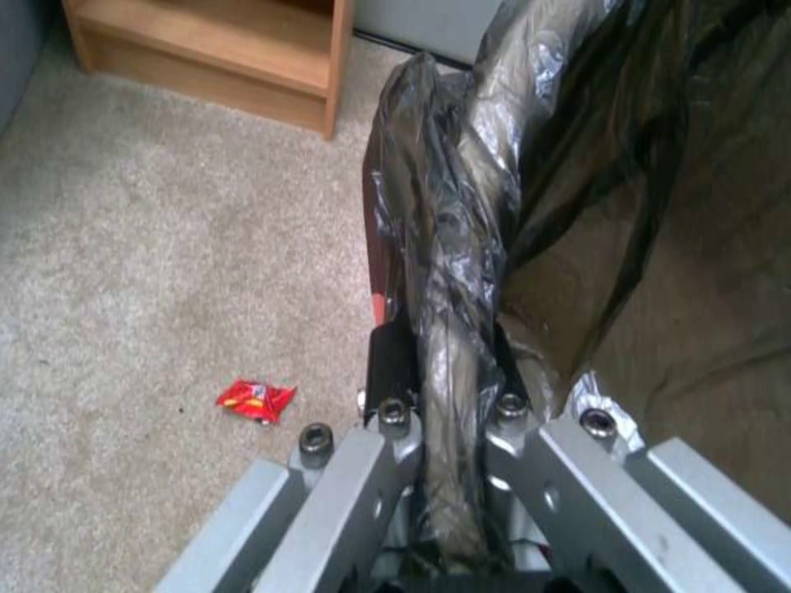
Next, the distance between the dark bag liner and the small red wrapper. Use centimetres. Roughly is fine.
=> 37
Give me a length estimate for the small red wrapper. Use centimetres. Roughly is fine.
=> 7
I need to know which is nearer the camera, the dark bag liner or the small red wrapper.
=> dark bag liner
